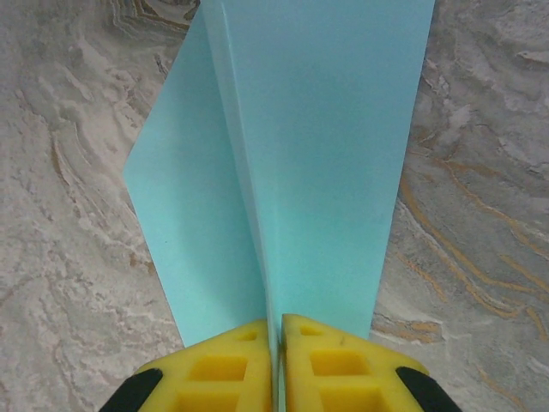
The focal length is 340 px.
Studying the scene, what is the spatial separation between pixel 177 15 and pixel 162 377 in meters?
0.149

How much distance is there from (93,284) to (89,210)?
0.028 meters

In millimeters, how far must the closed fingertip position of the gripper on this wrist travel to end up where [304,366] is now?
29

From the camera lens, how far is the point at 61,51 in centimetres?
15.5

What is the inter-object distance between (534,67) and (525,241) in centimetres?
6.2

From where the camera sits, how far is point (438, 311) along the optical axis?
9.2cm

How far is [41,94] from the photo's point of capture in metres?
0.147

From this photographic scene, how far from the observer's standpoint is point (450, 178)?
0.105 metres

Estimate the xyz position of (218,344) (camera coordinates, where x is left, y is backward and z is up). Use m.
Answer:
(0.013, -0.074, -0.031)

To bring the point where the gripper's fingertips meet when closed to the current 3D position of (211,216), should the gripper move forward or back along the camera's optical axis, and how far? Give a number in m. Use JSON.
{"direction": "forward", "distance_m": 0.020}

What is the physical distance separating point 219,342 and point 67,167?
0.329 feet

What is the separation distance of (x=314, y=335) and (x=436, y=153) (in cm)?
7.0

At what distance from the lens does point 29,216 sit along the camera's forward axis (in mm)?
126

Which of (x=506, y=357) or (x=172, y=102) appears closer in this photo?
(x=506, y=357)

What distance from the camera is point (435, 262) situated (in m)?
0.097

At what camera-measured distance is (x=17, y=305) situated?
0.114m

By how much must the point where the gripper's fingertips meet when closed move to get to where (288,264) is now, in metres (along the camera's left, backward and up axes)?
(-0.003, -0.009, 0.018)

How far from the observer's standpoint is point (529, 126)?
0.106 m

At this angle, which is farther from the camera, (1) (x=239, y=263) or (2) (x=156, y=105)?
(2) (x=156, y=105)

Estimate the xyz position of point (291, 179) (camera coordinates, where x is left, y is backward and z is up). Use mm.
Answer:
(-5, -112, 9)

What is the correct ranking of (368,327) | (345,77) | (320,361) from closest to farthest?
(320,361)
(368,327)
(345,77)

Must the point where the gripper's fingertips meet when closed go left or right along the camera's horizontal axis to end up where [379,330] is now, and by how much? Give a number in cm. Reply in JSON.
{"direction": "right", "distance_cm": 2.8}

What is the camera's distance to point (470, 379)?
0.086 m

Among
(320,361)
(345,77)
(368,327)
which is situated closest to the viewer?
(320,361)

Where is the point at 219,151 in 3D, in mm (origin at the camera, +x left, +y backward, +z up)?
(20, -122, 20)

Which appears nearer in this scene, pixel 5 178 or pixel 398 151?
pixel 398 151

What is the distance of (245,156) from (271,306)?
0.052 metres
